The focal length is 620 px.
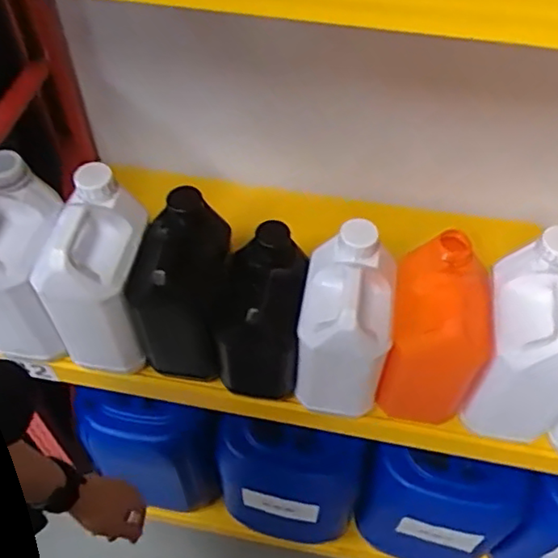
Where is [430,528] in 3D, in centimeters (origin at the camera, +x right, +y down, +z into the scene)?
(26.8, 44.3, 110.6)

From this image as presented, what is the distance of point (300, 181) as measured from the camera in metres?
1.06

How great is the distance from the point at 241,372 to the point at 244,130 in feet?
1.32

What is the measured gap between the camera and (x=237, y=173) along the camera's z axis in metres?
1.06

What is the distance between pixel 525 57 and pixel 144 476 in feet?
3.22

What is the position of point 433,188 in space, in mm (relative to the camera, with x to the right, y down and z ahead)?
(266, -156, 1072)

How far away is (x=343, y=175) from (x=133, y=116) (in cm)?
35.6

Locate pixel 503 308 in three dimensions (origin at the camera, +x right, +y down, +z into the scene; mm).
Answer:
(249, 33, 690)

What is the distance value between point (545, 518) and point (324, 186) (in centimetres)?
68.0

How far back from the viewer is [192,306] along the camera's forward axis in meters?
0.70

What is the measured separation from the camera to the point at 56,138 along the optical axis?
104.3 centimetres

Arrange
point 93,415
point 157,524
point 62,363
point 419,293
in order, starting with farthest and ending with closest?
point 157,524
point 93,415
point 62,363
point 419,293

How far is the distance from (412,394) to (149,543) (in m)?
0.88

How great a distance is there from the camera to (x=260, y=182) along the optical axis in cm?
106.9

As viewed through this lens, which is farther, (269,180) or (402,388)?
(269,180)

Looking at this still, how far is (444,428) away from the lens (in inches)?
31.72

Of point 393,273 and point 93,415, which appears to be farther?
point 93,415

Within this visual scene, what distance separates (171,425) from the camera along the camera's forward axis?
3.604ft

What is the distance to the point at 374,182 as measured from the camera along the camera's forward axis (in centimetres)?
106.4

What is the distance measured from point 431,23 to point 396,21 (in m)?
0.02

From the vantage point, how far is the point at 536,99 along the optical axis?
908 millimetres

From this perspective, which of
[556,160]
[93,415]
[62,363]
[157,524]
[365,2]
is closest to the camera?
[365,2]

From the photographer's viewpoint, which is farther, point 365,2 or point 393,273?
point 393,273
